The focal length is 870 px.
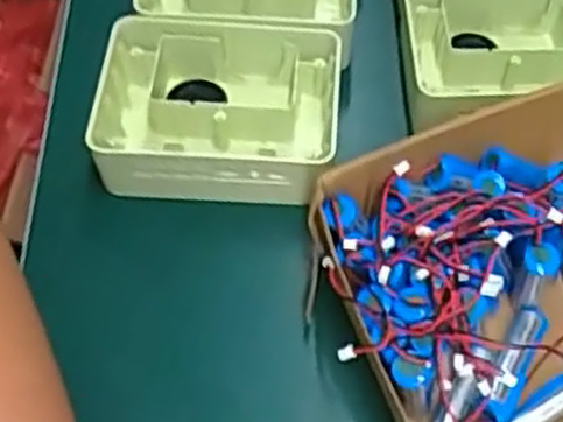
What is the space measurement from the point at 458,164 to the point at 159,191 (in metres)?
0.180

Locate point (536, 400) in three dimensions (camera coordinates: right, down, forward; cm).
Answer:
(13.6, 10.1, 45.1)

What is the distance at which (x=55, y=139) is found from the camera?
0.601 meters

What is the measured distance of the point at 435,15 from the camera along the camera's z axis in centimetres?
58.2

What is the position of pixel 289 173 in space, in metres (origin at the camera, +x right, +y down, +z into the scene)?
(0.006, -0.022, 0.510)

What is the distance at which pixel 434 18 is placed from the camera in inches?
22.97

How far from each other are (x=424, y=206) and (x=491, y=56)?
0.503 feet

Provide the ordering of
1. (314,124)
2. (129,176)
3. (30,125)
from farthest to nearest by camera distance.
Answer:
(30,125) → (314,124) → (129,176)

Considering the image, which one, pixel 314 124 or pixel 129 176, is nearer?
pixel 129 176

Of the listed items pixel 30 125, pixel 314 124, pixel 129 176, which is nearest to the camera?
pixel 129 176

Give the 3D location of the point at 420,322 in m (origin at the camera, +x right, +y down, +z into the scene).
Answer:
(0.068, 0.054, 0.420)

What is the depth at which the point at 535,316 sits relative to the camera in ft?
1.550

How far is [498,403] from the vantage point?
443 mm

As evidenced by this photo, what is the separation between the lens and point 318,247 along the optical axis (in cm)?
48.5

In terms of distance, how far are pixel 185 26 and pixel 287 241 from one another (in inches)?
5.88

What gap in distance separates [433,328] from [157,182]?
20.0cm

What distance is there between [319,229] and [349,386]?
0.091 m

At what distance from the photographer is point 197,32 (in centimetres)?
55.7

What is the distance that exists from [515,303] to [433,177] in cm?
8.7

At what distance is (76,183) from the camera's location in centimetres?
59.7

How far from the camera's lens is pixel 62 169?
0.601 meters
